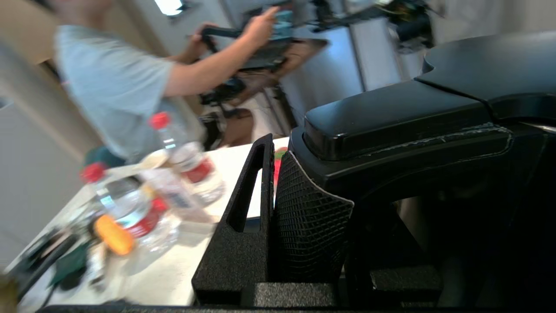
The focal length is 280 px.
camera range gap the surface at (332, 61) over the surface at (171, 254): 1204 millimetres
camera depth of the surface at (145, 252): 568 millimetres
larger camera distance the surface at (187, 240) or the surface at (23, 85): the surface at (23, 85)
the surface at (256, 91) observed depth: 1197 millimetres
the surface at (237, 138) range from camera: 1468 millimetres
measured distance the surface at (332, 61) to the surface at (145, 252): 1545 millimetres
